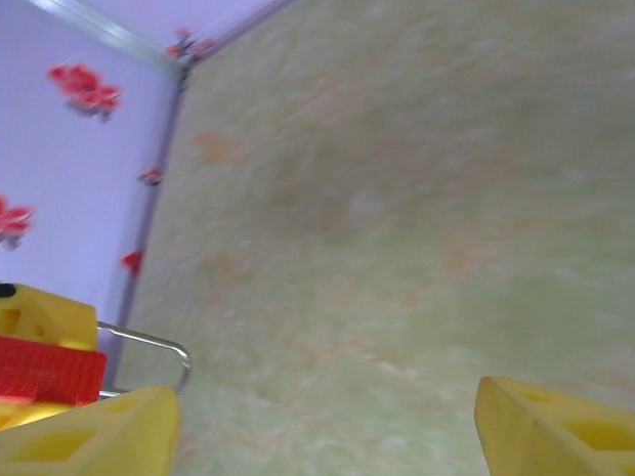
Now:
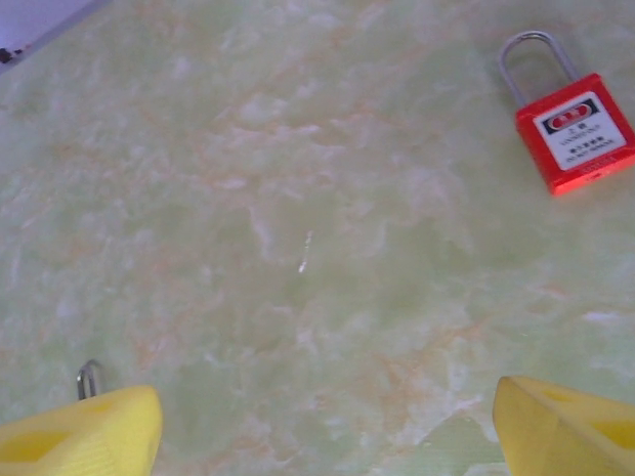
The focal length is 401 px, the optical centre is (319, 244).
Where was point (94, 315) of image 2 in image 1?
[399, 212]
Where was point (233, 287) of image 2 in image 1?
[620, 194]
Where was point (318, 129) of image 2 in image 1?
out of view
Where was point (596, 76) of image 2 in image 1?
out of view
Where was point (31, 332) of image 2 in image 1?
[317, 221]
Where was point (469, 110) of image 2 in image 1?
out of view
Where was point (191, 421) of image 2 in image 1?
[522, 338]
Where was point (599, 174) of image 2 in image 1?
out of view
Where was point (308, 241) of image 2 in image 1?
out of view
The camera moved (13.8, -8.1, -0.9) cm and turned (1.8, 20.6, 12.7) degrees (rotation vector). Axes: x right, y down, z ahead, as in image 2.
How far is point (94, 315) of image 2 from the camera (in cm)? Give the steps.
In image 1: (399, 212)
Lens distortion: small
Corrected for the turn = (399, 212) rotated by (-1.8, -20.6, -12.7) degrees = (247, 224)
Disparity in x = 247 - 94 = 153 px
Pixels from centre = 247 - 319 = -72 px
Depth = (focal length · move right - pixels from centre · move ahead) / disparity = (401 · 13.8 - (-72) · (-0.9)) / 153 = (5533.8 - 64.8) / 153 = 5469 / 153 = 35.7 cm
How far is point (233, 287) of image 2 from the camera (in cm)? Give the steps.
In image 1: (620, 194)
Lens distortion: small
Corrected for the turn = (620, 194) rotated by (-1.8, -20.6, -12.7) degrees = (423, 174)
Disparity in x = 423 - 233 = 190 px
Pixels from centre = 423 - 319 = 104 px
Depth = (focal length · move right - pixels from centre · move ahead) / disparity = (401 · 13.8 - 104 · (-0.9)) / 190 = (5533.8 - (-93.6)) / 190 = 5627.4 / 190 = 29.6 cm
